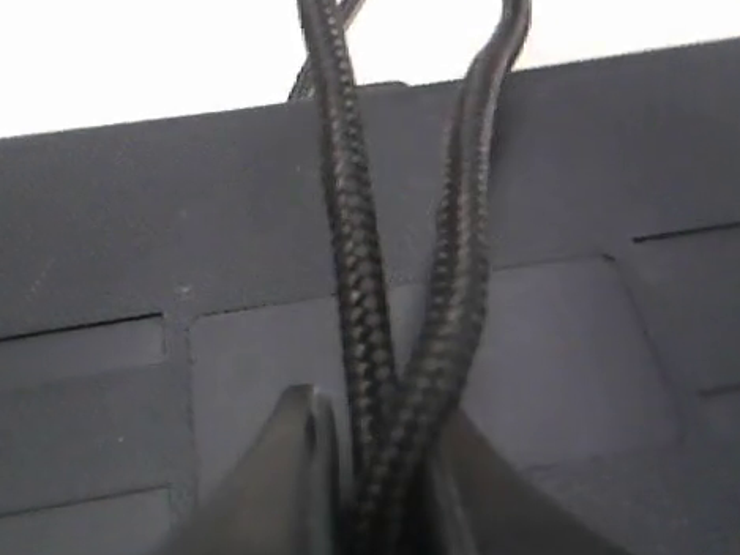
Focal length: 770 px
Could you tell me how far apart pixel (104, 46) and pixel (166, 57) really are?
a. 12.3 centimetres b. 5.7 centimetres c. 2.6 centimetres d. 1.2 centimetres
c
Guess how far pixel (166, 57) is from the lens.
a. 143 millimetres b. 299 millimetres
b
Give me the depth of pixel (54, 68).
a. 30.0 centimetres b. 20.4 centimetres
a
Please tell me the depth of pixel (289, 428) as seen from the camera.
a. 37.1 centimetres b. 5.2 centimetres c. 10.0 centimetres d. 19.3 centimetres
c
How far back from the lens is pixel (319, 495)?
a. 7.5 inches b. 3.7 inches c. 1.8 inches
b
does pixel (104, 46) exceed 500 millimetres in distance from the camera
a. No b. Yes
a
